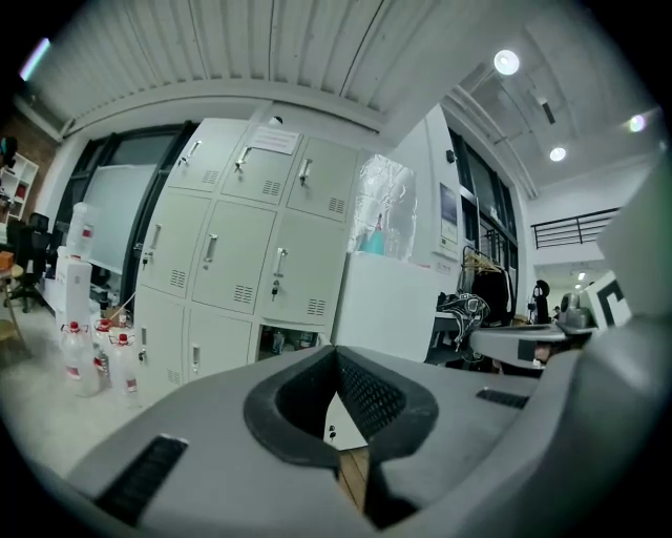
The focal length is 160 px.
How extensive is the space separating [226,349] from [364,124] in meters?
2.08

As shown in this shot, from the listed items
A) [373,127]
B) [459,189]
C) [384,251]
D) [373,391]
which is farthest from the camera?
[459,189]

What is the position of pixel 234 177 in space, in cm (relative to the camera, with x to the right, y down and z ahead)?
(-43.3, -38.9, 55.2)

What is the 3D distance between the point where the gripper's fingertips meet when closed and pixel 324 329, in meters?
0.55

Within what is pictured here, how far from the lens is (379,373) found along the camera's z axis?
6.4 cm

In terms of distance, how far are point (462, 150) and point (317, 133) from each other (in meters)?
2.92

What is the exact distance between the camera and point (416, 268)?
2.299 ft

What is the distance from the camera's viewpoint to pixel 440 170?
5.038 feet

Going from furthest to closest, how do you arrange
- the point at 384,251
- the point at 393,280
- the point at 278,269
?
the point at 384,251 > the point at 393,280 > the point at 278,269

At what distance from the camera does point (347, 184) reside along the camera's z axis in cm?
68.6

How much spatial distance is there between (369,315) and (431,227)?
1248mm

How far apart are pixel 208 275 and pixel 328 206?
0.56 m

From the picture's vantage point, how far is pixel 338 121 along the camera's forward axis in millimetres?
1260

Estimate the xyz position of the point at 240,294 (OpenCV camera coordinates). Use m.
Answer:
(-0.361, 0.100, 0.543)

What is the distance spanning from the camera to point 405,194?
876 mm

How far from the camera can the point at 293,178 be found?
620 mm

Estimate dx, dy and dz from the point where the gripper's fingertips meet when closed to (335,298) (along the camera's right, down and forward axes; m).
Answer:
(-0.012, 0.072, 0.531)

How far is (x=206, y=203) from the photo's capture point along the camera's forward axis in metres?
0.52

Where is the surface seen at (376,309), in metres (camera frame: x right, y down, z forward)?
(0.167, 0.173, 0.644)

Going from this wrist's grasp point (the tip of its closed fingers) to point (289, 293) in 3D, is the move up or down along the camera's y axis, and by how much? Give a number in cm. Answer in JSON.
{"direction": "down", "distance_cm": 4.4}

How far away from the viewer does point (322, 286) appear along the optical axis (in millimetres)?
628

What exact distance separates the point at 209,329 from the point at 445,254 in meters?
1.87

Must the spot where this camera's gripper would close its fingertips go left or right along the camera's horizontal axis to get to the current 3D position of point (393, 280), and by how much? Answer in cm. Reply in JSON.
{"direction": "right", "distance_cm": 23.8}

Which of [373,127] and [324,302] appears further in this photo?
[373,127]

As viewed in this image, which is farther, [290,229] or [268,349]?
[268,349]

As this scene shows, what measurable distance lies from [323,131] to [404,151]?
2.921 feet

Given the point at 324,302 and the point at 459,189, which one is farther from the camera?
the point at 459,189
